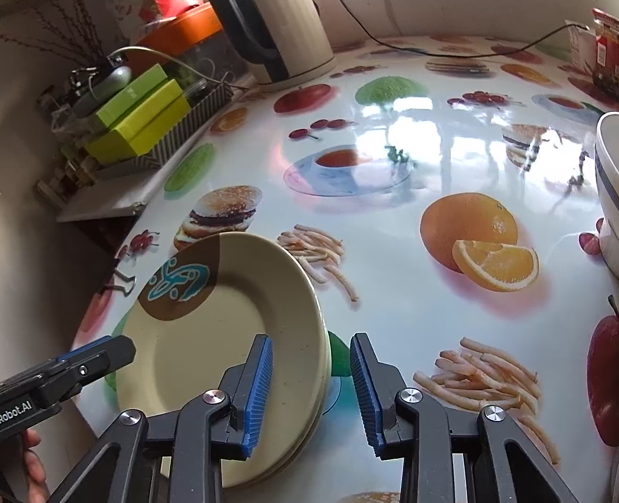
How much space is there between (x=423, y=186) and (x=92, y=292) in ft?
3.720

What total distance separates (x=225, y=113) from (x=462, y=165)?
0.394 m

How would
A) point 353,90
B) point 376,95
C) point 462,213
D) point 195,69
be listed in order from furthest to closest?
point 195,69, point 353,90, point 376,95, point 462,213

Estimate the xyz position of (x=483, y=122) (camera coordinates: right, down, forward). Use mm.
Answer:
(161, -122, 208)

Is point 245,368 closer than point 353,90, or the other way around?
point 245,368

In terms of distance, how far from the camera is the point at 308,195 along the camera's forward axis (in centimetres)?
22.2

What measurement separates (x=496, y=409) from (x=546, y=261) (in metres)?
0.113

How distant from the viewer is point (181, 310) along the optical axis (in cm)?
16.6

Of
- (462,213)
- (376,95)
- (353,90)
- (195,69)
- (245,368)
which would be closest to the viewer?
(245,368)

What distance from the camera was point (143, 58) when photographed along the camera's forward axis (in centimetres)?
40.2

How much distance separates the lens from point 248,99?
42.8 centimetres

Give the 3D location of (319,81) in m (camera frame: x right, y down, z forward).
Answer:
(0.015, -0.258, 0.374)

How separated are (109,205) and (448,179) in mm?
527

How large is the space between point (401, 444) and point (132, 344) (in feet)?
0.520

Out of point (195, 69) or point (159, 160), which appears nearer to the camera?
point (159, 160)

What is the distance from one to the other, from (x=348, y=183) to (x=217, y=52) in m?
0.540

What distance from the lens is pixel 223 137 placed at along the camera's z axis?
35.8 cm

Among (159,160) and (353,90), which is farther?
(159,160)

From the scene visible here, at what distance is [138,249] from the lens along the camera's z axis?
281mm

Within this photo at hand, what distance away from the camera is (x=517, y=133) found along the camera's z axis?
18.7 centimetres

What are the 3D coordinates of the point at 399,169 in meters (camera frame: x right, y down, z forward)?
(0.069, -0.064, 0.205)

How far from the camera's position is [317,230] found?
0.197m

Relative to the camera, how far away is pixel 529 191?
15.3 centimetres
